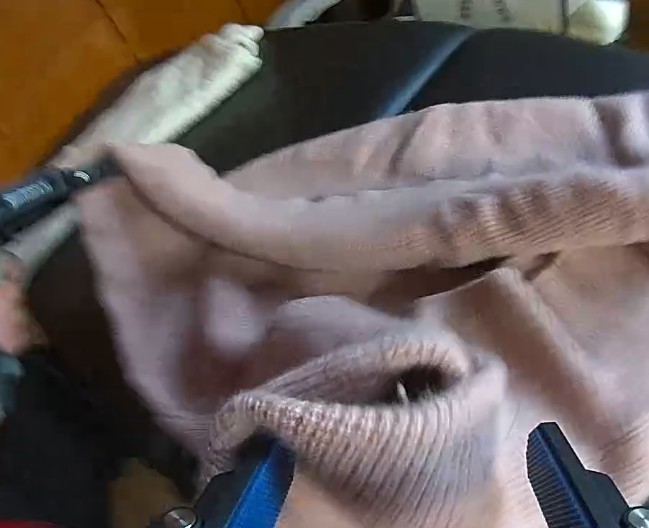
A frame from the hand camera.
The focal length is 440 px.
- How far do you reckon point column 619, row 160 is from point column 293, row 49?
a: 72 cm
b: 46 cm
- b
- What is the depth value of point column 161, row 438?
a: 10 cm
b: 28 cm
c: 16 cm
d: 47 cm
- b
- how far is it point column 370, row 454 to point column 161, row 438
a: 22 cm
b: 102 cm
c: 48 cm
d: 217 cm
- a
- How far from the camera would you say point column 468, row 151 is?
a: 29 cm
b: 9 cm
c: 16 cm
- a
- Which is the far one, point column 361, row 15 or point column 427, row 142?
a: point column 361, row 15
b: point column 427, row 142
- a
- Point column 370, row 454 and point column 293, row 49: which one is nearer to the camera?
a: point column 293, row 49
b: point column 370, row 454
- b
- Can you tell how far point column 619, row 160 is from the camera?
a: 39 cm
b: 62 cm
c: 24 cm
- c
